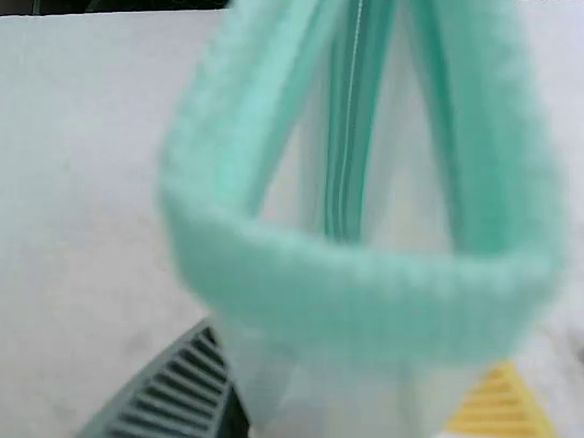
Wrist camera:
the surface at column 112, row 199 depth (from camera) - 30.0 cm
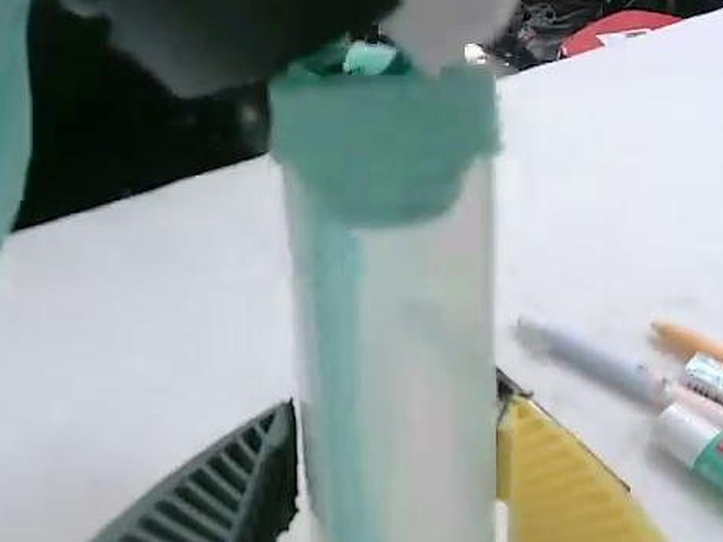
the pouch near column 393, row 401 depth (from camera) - 11.6 cm
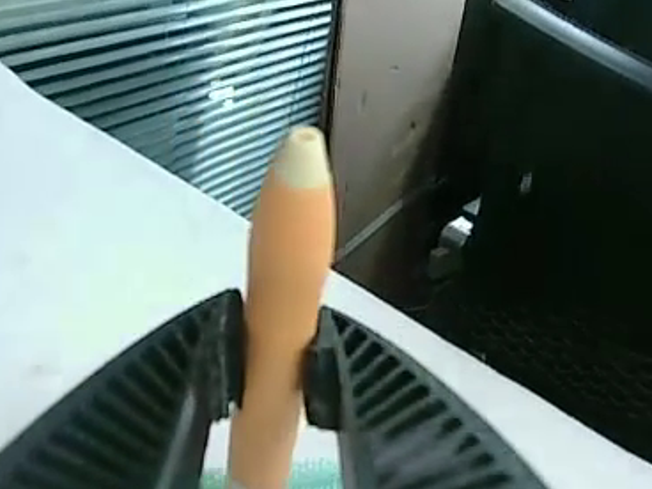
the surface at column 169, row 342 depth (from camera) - 11.9 cm
